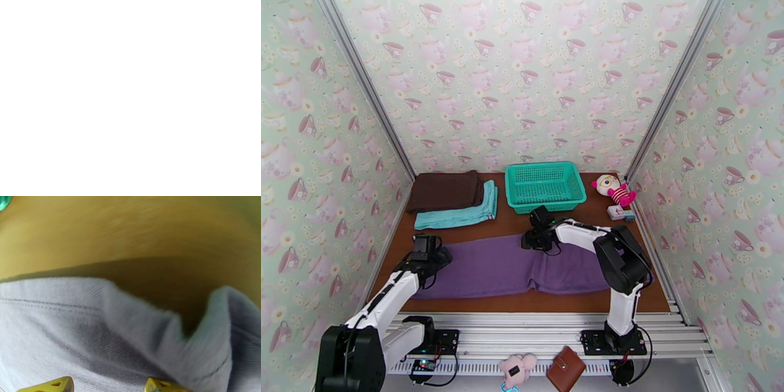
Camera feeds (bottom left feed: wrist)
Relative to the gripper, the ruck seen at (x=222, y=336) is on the right.
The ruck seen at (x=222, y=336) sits 0.065 m from the camera.
